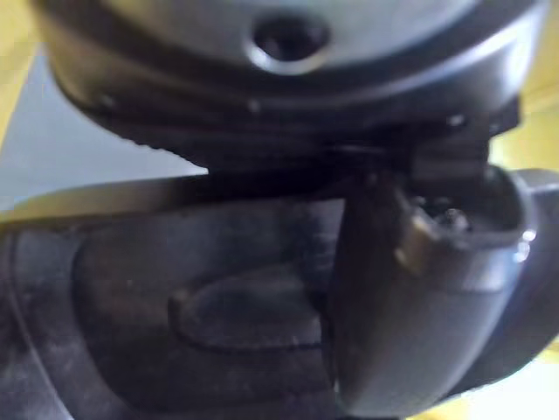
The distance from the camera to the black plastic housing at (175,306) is 7.0 cm.
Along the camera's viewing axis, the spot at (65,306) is 6.5 cm out.
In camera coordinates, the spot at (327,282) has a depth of 7.2 cm.
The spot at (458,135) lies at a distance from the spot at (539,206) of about 6.6 cm.
